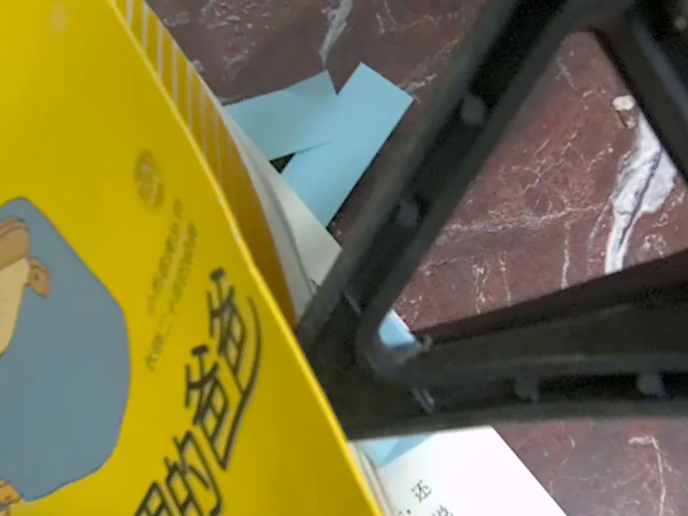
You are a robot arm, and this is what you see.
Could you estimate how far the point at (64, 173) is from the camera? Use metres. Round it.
0.14 m
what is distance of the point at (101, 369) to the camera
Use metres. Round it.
0.14 m
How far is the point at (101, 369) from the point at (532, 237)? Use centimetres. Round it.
13 cm
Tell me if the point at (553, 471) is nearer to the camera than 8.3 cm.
no
